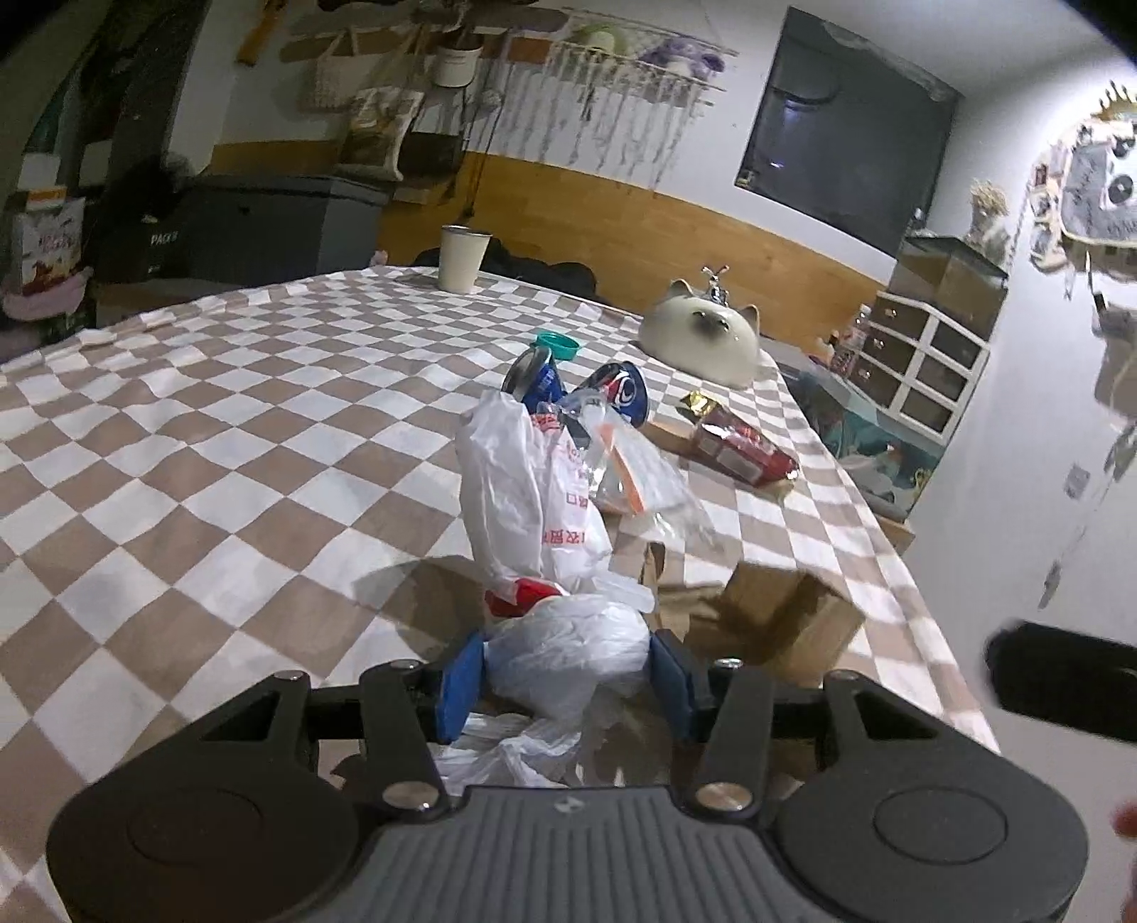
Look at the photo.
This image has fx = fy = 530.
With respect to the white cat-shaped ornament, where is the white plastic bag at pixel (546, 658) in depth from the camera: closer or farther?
Closer.
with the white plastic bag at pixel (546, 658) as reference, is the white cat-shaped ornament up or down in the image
Up.
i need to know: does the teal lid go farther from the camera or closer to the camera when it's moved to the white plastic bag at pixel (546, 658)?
Closer.
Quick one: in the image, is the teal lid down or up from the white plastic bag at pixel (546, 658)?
Up.
